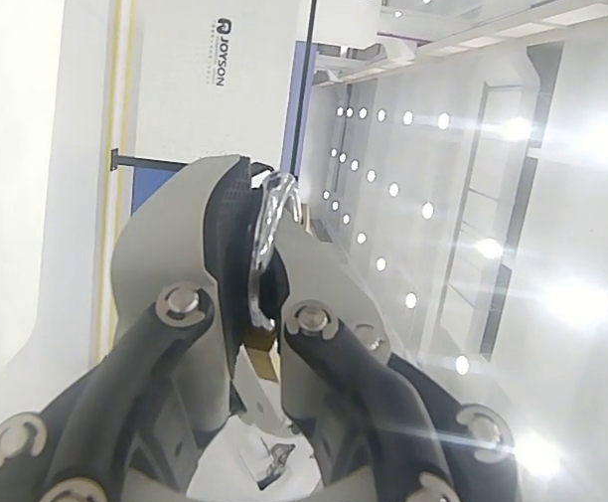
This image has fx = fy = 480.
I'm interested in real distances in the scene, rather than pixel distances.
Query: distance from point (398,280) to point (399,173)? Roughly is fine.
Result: 1.5 m
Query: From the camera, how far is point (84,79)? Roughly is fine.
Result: 2.4 m
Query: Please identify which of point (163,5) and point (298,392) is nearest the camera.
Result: point (298,392)
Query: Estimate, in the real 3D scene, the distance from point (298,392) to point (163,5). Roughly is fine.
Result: 3.1 m
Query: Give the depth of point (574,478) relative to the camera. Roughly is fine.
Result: 4.3 m
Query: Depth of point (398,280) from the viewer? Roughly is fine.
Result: 6.7 m
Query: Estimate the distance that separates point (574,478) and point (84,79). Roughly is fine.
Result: 4.9 m
